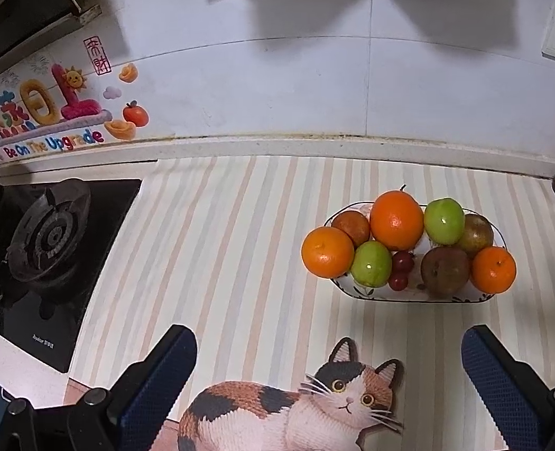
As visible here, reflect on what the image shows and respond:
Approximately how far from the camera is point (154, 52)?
462 mm

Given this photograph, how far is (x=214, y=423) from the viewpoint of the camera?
0.347m

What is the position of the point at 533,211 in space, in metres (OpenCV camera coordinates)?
(0.443, -0.028, 0.438)

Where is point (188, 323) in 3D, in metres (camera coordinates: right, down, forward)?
(-0.128, 0.136, 0.434)

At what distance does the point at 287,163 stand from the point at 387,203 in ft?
0.775

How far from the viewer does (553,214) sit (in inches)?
16.75

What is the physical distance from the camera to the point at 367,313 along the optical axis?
15.76 inches

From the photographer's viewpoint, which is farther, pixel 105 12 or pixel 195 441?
pixel 105 12

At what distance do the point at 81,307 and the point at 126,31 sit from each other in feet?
1.518

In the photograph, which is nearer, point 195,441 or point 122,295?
point 195,441

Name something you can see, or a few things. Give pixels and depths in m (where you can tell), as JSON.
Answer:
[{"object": "oval fruit plate", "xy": [410, 295], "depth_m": 0.387}, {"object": "gas hob", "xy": [45, 238]}]

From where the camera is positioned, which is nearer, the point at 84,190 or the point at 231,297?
the point at 231,297

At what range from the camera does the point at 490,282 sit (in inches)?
13.00

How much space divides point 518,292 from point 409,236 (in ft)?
0.641

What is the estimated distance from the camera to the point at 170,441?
33.7 centimetres

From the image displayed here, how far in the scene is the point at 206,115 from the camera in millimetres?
564

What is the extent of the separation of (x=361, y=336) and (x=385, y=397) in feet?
0.278

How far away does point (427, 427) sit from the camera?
0.977 feet
